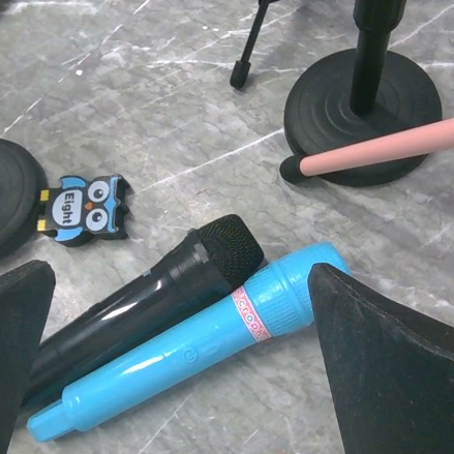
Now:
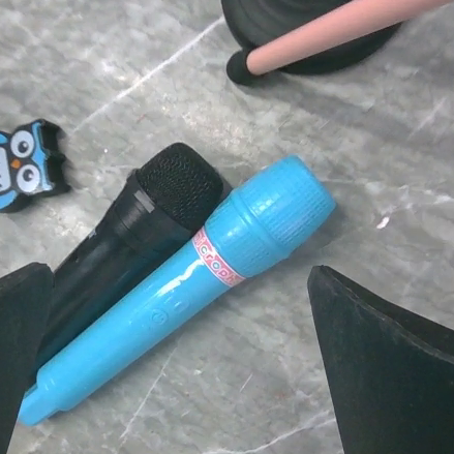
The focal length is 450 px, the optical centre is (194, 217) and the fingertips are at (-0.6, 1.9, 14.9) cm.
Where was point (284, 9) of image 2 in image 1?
[334, 132]
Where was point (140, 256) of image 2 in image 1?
[184, 300]
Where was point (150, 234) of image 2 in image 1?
[199, 281]
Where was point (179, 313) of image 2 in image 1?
[208, 356]
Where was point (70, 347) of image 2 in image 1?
[102, 370]
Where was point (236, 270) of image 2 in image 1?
[266, 326]
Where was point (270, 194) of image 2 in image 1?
[305, 268]
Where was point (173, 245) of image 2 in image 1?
[214, 296]
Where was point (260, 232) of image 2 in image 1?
[293, 296]
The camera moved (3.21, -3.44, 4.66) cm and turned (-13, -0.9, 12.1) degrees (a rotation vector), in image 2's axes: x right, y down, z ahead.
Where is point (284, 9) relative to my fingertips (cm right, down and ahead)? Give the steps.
Match in image 1: (334, 132)
Lens distortion: small
With the camera's turn undone = (334, 132) rotated by (13, 0.9, -12.1) degrees = (319, -12)
Shift in x = 319 − 284 = 35 px
Pixels from centre = 319 − 194 = 125 px
Depth = (focal length × move right − pixels from centre × move ahead) ÷ shift = (450 × 3.21 − 125 × 4.66) ÷ 35 = (1444.5 − 582.5) ÷ 35 = 862 ÷ 35 = 24.6 cm
Right of the camera = (x − centre x) × depth ÷ focal length = (284 − 194) × 24.6 ÷ 450 = 4.9 cm
Down from the camera = (y − centre y) × depth ÷ focal length = (9 − 217) × 24.6 ÷ 450 = -11.4 cm
From the fingertips = (right, down, depth) − fingertips = (4.9, -11.4, 24.6) − (-0.6, 1.9, 14.9) = (5.5, -13.3, 9.7) cm
Between the fingers? no
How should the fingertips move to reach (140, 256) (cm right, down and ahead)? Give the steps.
Match in image 1: (184, 300)
Lens distortion: small
With the camera's turn undone = (184, 300) rotated by (13, 0.9, -12.1) degrees = (198, 197)
Shift in y = 197 − 256 = -59 px
Pixels from centre = 197 − 217 = -20 px
Depth = (focal length × move down − pixels from centre × move ahead) ÷ shift = (450 × (-3.44) − (-20) × 4.66) ÷ (-59) = (-1548 − (-93.2)) ÷ (-59) = -1454.8 ÷ (-59) = 24.7 cm
Right of the camera = (x − centre x) × depth ÷ focal length = (140 − 194) × 24.7 ÷ 450 = -3.0 cm
Down from the camera = (y − centre y) × depth ÷ focal length = (256 − 217) × 24.7 ÷ 450 = 2.1 cm
From the fingertips = (right, down, depth) − fingertips = (-3.0, 2.1, 24.7) − (-0.6, 1.9, 14.9) = (-2.4, 0.2, 9.8) cm
Between the fingers? no
